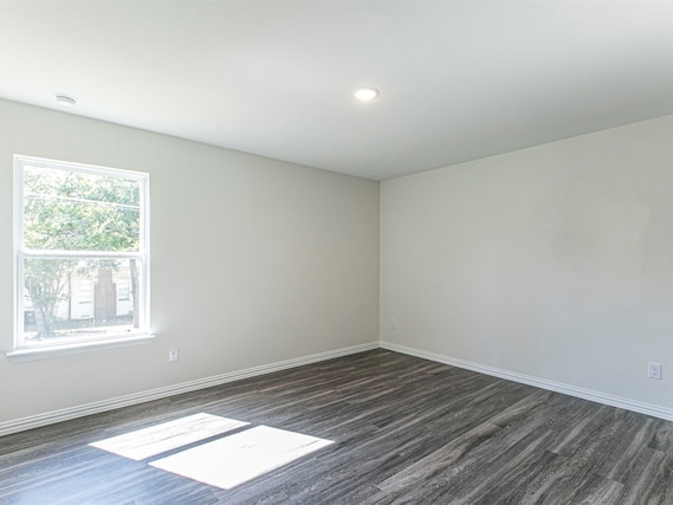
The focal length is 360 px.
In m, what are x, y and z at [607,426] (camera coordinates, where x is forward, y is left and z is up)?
(2.74, -2.08, -1.34)

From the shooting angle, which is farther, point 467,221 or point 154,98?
point 467,221

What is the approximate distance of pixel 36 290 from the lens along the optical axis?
9.45ft

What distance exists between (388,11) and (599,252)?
2.85m

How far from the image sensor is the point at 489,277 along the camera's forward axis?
4.04 metres

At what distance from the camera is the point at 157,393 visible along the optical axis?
3373 millimetres

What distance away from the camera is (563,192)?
136 inches

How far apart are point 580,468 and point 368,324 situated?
3141 millimetres

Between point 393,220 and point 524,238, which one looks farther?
point 393,220

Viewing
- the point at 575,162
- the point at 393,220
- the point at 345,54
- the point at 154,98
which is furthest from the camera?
the point at 393,220

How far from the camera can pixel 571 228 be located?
3.39 m

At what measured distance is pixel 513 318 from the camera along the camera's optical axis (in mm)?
3812

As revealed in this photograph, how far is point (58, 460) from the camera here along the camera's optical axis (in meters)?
2.37

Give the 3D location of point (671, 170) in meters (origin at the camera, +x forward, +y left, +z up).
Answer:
(2.82, -2.67, 0.65)

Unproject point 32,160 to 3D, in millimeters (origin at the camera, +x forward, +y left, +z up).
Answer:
(2855, 2311, 704)

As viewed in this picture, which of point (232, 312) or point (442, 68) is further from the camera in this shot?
point (232, 312)

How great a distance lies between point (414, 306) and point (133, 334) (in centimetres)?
323

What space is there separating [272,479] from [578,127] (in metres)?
3.58

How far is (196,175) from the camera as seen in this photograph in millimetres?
3640

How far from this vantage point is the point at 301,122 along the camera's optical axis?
10.1ft

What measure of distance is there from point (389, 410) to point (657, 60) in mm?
3004

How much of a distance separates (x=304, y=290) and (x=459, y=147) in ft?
7.81

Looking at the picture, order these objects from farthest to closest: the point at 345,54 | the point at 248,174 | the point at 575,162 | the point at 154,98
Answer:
1. the point at 248,174
2. the point at 575,162
3. the point at 154,98
4. the point at 345,54
